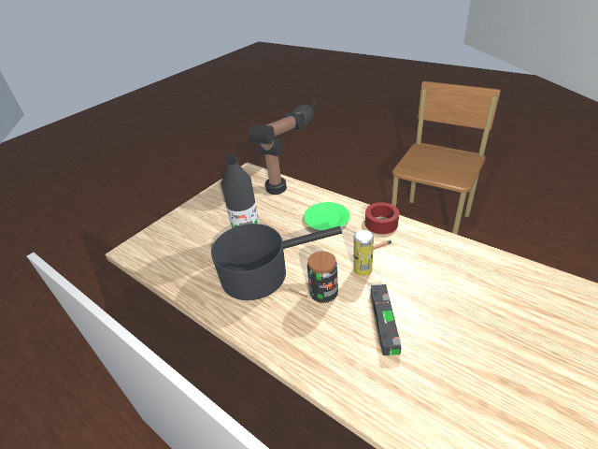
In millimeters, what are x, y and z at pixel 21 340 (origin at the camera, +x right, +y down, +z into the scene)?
(-1500, 630, 2118)

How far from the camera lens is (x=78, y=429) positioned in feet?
5.622

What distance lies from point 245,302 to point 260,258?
0.559ft

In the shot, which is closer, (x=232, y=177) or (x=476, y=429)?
(x=476, y=429)

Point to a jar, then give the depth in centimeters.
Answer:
(322, 277), 98.6 centimeters

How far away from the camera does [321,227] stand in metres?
1.286

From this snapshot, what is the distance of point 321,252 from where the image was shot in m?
1.026

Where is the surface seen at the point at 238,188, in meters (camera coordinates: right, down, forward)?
(-0.170, -0.101, 1.104)

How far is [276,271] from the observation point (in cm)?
106.7

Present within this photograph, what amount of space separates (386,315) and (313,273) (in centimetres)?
20.7

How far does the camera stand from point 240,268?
1.179m

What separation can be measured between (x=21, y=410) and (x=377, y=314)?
1809 millimetres

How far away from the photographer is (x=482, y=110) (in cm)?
218.9

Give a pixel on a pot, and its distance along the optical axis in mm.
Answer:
(254, 253), 1226 mm

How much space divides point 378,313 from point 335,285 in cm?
13.2

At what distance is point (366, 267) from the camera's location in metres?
1.095

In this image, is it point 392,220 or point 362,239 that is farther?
point 392,220

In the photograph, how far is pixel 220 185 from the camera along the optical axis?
61.53 inches

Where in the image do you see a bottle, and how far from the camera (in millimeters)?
(238, 194), 1114 millimeters
